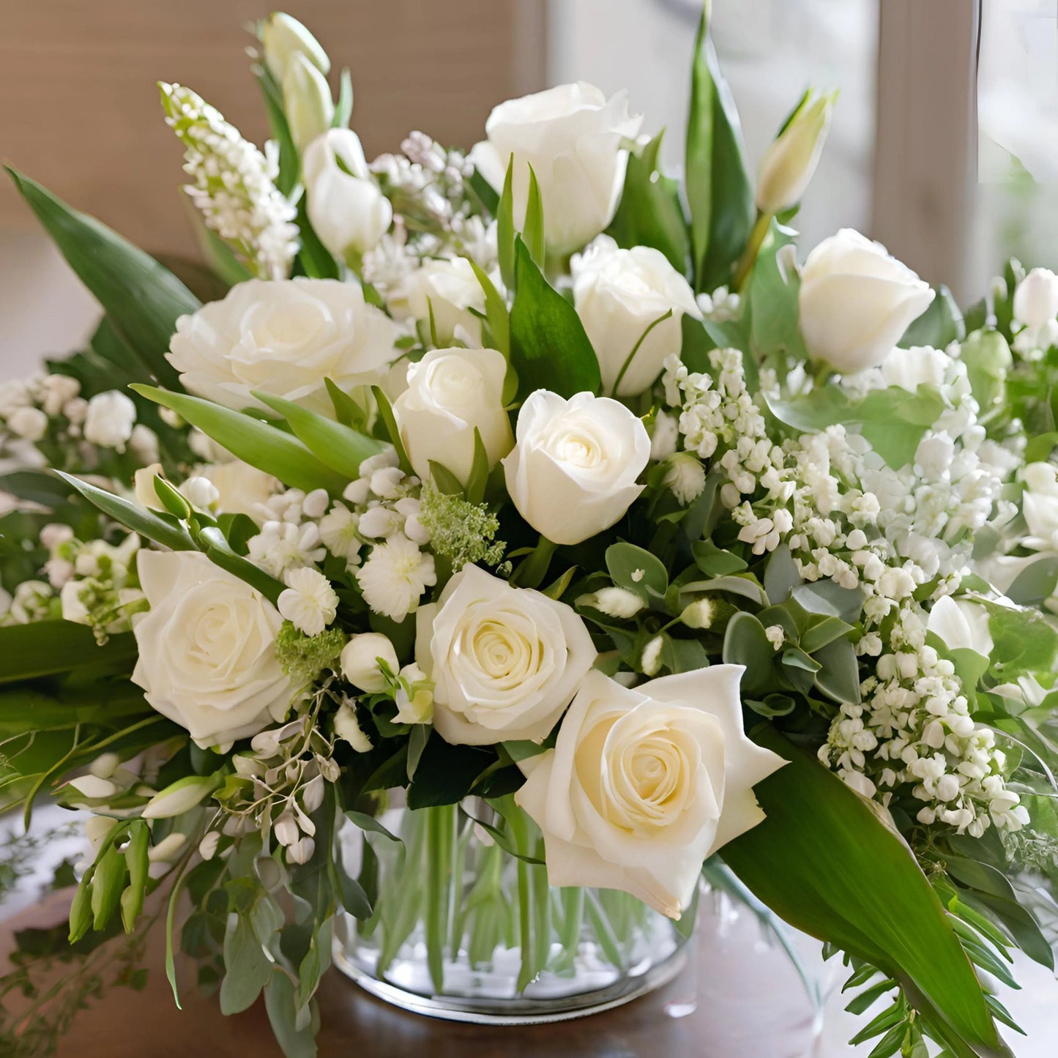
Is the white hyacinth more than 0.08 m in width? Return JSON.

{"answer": false}

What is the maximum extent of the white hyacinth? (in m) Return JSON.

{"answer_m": 0.106}

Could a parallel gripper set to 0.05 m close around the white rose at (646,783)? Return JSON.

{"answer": false}

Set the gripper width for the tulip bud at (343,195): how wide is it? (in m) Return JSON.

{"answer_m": 0.035}

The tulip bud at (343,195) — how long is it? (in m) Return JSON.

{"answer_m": 0.060}

